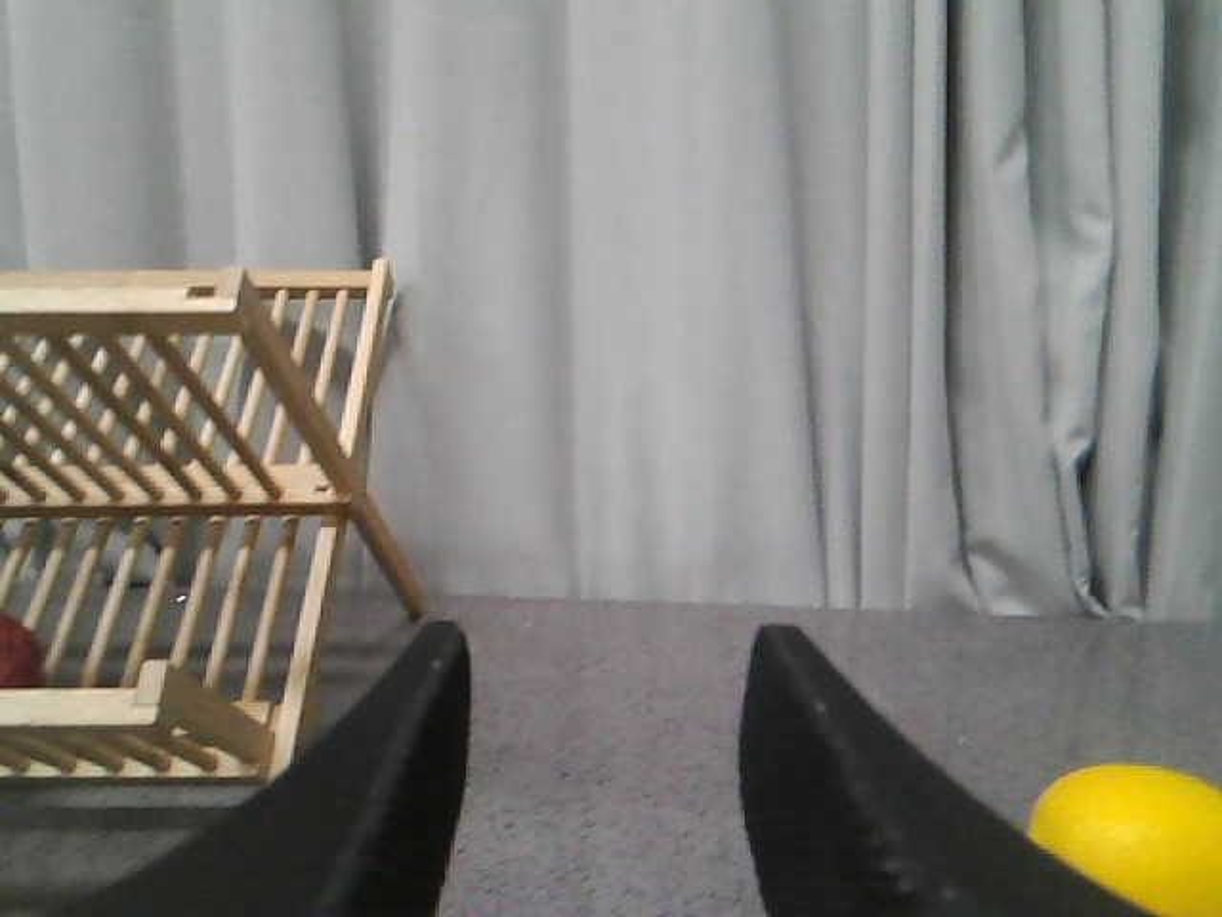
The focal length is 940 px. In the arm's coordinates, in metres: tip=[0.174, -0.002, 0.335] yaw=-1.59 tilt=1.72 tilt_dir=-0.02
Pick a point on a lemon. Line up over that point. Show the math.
Lemon: at (1131, 839)
Spot straight below the gripper: below the image
Offset right in the image ~ 0.186 m
Offset up in the image ~ 0.191 m
Image right, in the arm's axes = (cos(yaw), sin(yaw)) = (cos(-1.59), sin(-1.59)) = (-0.019, -1.000)
Image up, in the arm's axes = (-sin(yaw), cos(yaw)) = (1.000, -0.019)
Move = offset right * image right + offset up * image up = 0.186 * (-0.019, -1.000) + 0.191 * (1.000, -0.019) = (0.187, -0.190) m
Target = tip + move = (0.174, -0.002) + (0.187, -0.190) = (0.361, -0.192) m
Distance to move = sqrt(0.187**2 + (-0.190)**2) = 0.267 m
Lined up to begin with (within 0.02 m)? 0.267 >= 0.02, so no
